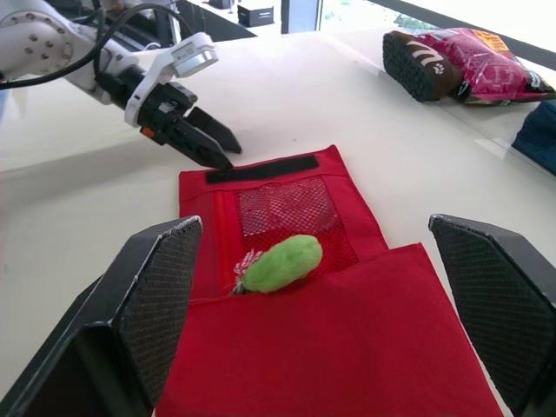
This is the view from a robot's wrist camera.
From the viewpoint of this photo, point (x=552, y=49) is 24.1 in away.
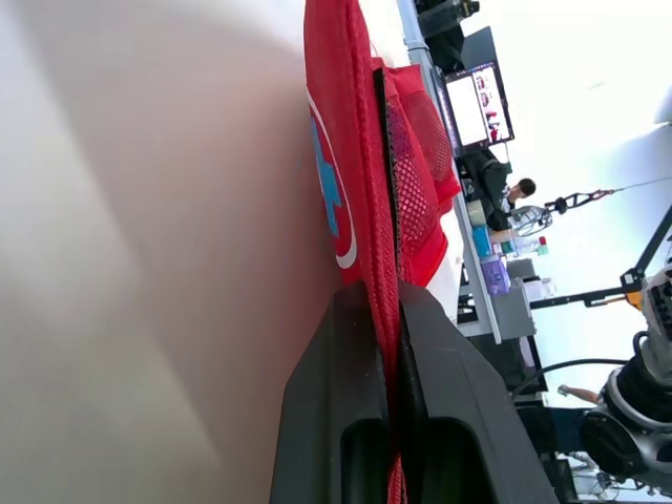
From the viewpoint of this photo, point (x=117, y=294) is 3.3 in away.
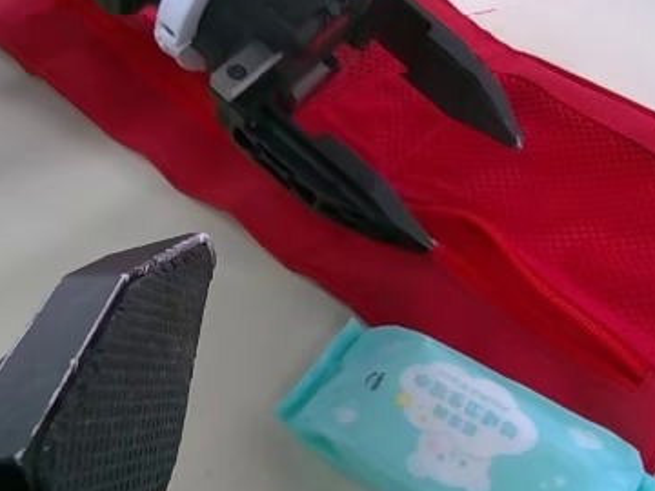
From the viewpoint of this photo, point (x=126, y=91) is 12.0 in away.
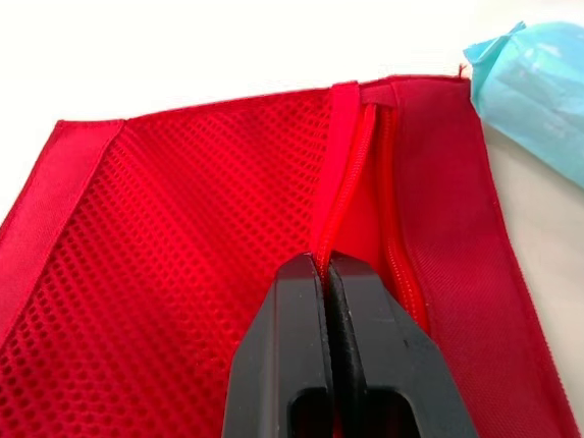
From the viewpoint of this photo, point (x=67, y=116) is 8.0 in away.
